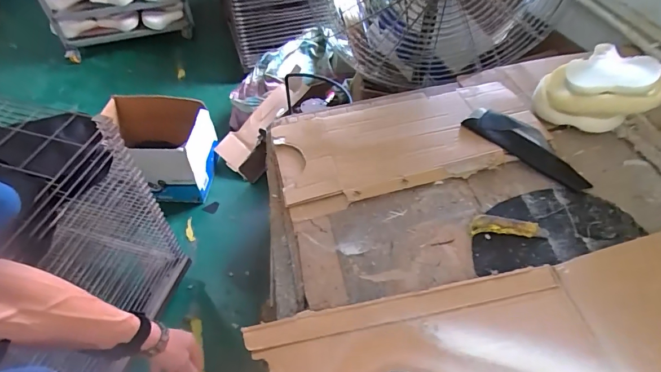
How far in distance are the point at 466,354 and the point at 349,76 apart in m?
1.634

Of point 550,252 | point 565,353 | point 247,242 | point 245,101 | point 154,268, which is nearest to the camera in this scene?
point 565,353

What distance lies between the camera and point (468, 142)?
88.7cm

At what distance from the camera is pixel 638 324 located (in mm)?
630

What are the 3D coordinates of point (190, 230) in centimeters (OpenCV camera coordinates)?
(-63.4, 20.0, 176.6)

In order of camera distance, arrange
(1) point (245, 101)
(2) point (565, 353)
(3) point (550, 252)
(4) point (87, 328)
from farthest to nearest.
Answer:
(1) point (245, 101) > (3) point (550, 252) > (2) point (565, 353) > (4) point (87, 328)

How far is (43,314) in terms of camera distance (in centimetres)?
41.0

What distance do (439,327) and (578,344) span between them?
0.217m

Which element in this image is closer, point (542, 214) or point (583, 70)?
point (542, 214)

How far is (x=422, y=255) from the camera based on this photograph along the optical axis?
74.1 cm

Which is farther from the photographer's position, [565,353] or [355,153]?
[355,153]

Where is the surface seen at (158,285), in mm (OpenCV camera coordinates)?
(-627, 362, 1422)

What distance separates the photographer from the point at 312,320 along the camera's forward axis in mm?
669

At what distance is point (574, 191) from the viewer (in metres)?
0.808

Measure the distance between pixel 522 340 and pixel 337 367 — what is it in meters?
0.304

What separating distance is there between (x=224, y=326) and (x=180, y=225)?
0.531m

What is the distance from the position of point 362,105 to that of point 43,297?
2.613ft

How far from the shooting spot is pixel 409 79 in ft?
3.884

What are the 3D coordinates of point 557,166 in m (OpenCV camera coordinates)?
(0.492, -0.042, 0.847)

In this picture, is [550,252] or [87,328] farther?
[550,252]

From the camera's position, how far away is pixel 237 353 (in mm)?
1417

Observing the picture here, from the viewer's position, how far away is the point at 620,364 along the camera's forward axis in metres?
0.602

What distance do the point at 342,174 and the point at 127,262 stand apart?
1006mm
